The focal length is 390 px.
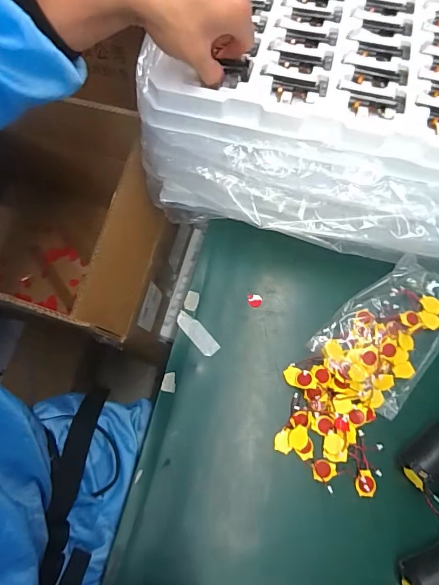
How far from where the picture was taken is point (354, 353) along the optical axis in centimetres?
43.4

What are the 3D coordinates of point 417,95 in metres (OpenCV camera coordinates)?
(0.195, -0.193, 0.385)

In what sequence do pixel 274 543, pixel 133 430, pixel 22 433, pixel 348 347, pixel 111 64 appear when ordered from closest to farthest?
pixel 22 433
pixel 274 543
pixel 348 347
pixel 133 430
pixel 111 64

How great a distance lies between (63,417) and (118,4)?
0.482 meters

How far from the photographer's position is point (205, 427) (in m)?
0.414

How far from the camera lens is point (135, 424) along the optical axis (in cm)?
57.3

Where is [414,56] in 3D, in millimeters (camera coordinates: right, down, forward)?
(202, -244, 405)

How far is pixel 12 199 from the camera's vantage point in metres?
0.832

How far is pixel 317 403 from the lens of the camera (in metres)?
0.418

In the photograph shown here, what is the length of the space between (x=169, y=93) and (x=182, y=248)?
1.506 ft

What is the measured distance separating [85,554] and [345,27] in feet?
2.165

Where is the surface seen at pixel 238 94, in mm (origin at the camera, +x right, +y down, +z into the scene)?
(18, -190, 378)

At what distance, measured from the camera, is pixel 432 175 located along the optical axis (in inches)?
14.95

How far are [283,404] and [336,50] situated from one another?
0.374 meters

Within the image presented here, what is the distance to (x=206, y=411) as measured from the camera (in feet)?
1.374

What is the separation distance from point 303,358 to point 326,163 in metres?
0.211

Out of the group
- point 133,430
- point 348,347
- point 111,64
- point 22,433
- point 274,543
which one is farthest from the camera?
point 111,64

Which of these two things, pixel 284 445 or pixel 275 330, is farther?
pixel 275 330

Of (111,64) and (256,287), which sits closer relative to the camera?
(256,287)

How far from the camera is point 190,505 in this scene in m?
0.391

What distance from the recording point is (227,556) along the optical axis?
37.2 centimetres

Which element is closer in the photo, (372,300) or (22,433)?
(22,433)

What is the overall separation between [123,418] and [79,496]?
0.118 meters
